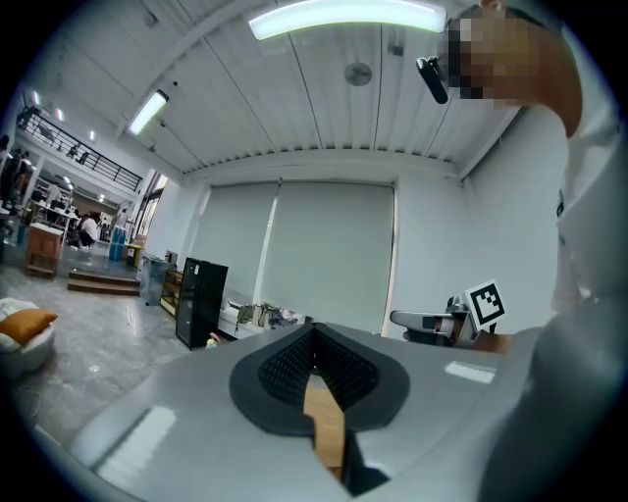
Input: Where along the depth axis is the black cabinet located at (201, 300), counting from the camera?
Output: Looks like 1.4 meters.
Input: Estimate how far from the lens the spot at (227, 223) is.
Output: About 2.5 meters from the camera.
Input: Estimate how far the spot at (389, 210) lies from the black cabinet located at (201, 300) in the physical scene.
Output: It comes to 2.6 meters.
Input: What's nearer the camera in this picture, the spot at (280, 254) or the spot at (331, 308)?
Output: The spot at (331, 308) is closer.
